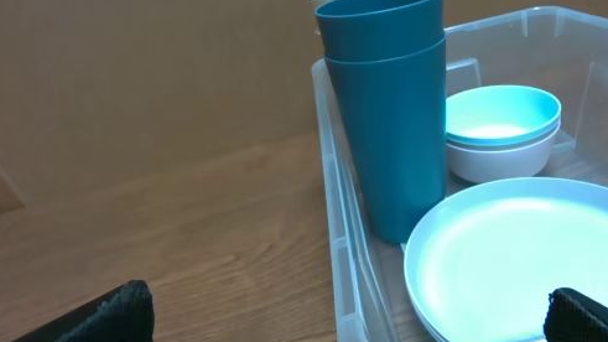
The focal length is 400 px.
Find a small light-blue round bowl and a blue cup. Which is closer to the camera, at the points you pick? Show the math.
Small light-blue round bowl: pixel (504, 114), depth ≈ 43.6 cm
Blue cup: pixel (380, 24), depth ≈ 24.4 cm
Depths: 24.4 < 43.6
Closer: blue cup
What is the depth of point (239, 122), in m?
0.600
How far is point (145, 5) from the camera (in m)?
0.507
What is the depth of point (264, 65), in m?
0.567
